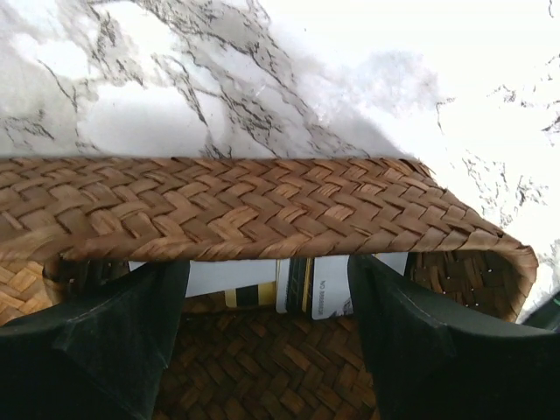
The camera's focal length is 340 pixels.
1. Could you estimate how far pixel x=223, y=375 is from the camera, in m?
I'd estimate 0.165m.
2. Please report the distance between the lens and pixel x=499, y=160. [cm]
Its depth is about 18.4cm.
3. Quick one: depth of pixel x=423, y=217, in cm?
Somewhere near 12.2cm.
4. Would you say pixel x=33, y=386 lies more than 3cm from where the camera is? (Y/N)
Y
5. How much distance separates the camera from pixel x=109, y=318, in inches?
Close to 3.3in.
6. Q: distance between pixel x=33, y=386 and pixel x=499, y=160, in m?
Looks like 0.212m.
